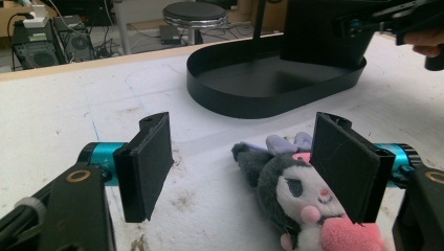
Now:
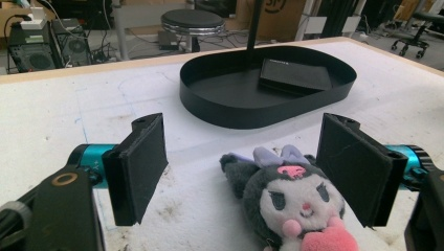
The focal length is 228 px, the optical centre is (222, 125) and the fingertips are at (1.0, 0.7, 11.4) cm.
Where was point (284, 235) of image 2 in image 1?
[303, 221]
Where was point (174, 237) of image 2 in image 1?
[189, 227]
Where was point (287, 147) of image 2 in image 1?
[300, 135]
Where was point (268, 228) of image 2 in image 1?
[286, 215]
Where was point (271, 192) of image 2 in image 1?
[288, 179]
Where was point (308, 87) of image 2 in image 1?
[317, 75]
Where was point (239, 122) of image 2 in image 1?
[248, 112]
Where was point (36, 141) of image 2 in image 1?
[47, 135]
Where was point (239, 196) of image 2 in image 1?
[253, 184]
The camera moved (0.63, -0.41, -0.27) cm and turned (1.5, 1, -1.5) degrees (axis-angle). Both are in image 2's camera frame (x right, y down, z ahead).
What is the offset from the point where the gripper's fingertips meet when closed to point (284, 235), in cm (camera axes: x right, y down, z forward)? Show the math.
Same point in image 1: (303, 221)
Lens distortion: small
With the camera's turn undone = (303, 221) rotated by (-1.5, -1, 1.5) degrees = (297, 230)
Shift in x = 297 - 284 = 13 px
Pixels from centre = 297 - 222 = 75 px
Depth = (focal length × move right - pixels from centre × move ahead) / shift = (228 × 0.63 - 75 × (-0.27)) / 13 = (143.64 - (-20.25)) / 13 = 163.89 / 13 = 12.6 cm
Right of the camera = (x - centre x) × depth / focal length = (284 - 222) × 12.6 / 228 = 3.4 cm
Down from the camera = (y - centre y) × depth / focal length = (235 - 125) × 12.6 / 228 = 6.1 cm
Offset = (right, down, depth) - fingertips = (3.4, 6.1, 12.6) - (1.0, 0.7, 11.4) = (2.4, 5.4, 1.2) cm
Is that point where the fingertips would close? no
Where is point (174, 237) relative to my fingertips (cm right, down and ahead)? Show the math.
Same point in image 1: (189, 227)
Lens distortion: small
With the camera's turn undone = (189, 227) rotated by (-1.5, -1, 1.5) degrees = (182, 234)
Shift in x = 182 - 174 = 8 px, too small to triangulate
Depth by eye ≈ 16.2 cm
Right of the camera = (x - centre x) × depth / focal length = (174 - 222) × 16.2 / 228 = -3.4 cm
Down from the camera = (y - centre y) × depth / focal length = (237 - 125) × 16.2 / 228 = 8.0 cm
Offset = (right, down, depth) - fingertips = (-3.4, 8.0, 16.2) - (1.0, 0.7, 11.4) = (-4.4, 7.3, 4.8) cm
Is that point where the fingertips would close? no
